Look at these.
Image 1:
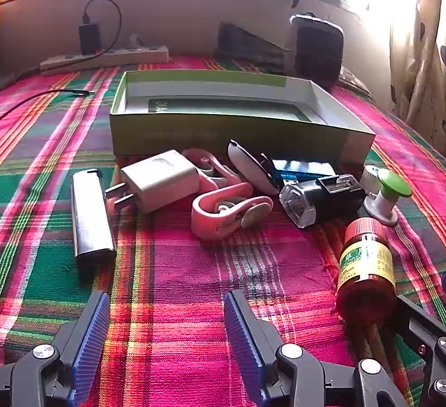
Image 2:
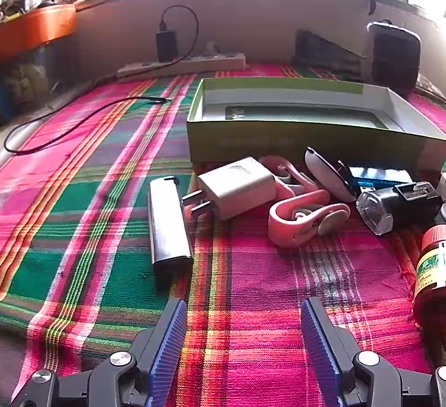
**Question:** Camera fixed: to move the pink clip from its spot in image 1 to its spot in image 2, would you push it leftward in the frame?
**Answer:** No.

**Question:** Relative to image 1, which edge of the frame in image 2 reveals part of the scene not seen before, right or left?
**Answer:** Left.

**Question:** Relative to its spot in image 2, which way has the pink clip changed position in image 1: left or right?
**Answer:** Left.

